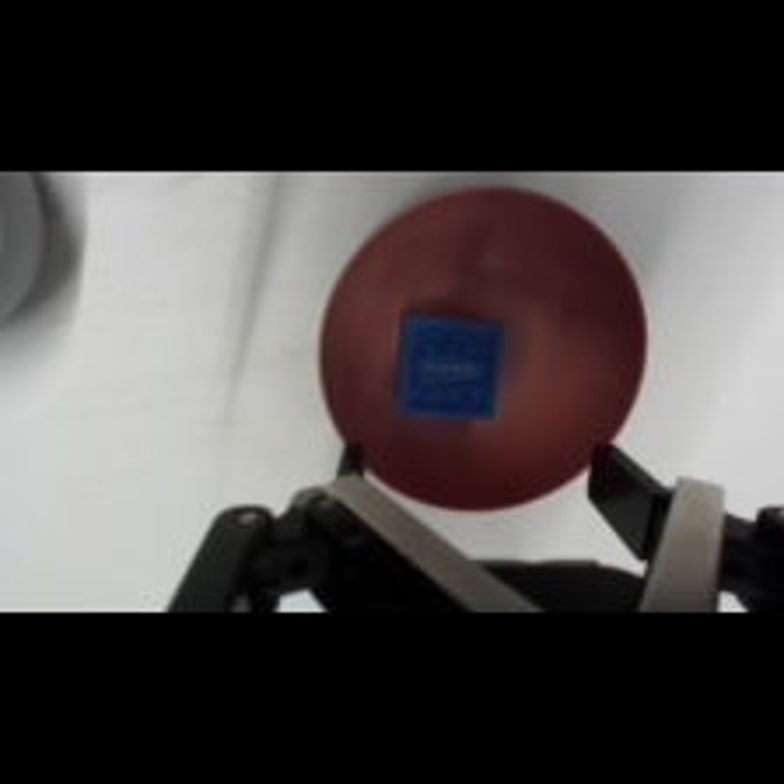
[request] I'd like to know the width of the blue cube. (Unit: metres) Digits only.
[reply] 0.057
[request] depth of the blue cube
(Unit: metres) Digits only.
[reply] 0.254
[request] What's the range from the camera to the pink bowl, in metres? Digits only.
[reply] 0.243
